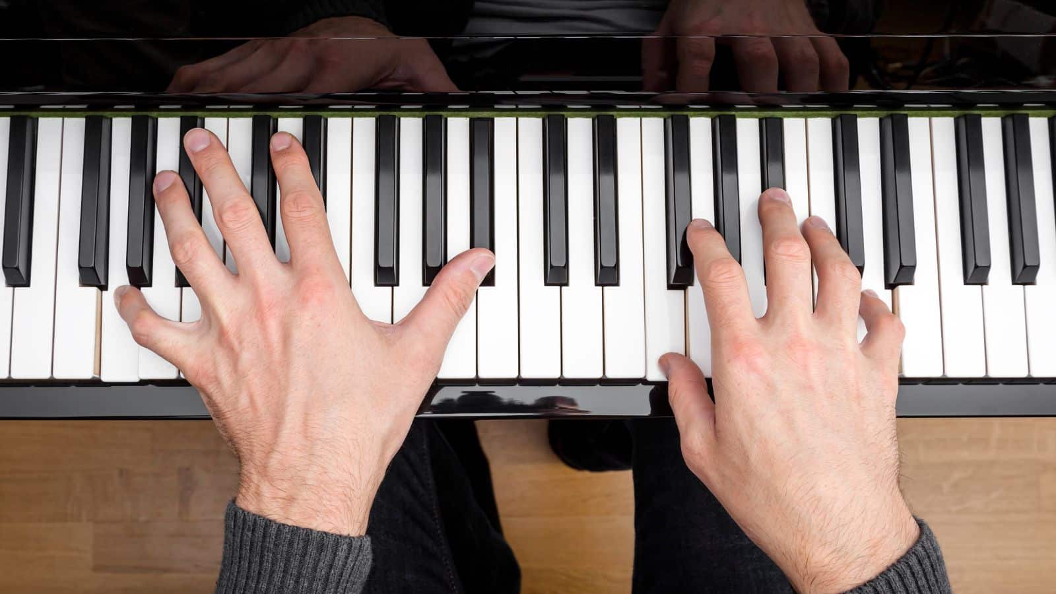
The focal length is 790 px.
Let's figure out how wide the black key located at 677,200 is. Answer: Around 13mm
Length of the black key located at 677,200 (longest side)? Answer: Around 94mm
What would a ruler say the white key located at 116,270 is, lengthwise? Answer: Around 145mm
